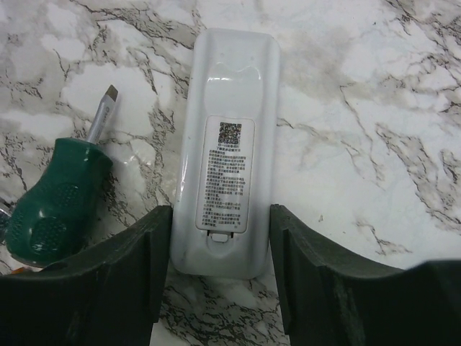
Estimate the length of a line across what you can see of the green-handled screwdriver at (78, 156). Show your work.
Real size: about 9.4 cm
Edge pixels: (32, 265), (107, 89)
Apparent size = sqrt((107 - 32)^2 + (265 - 89)^2) = 191 px
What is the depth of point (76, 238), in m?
0.130
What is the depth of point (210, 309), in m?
0.148
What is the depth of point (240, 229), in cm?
13.5
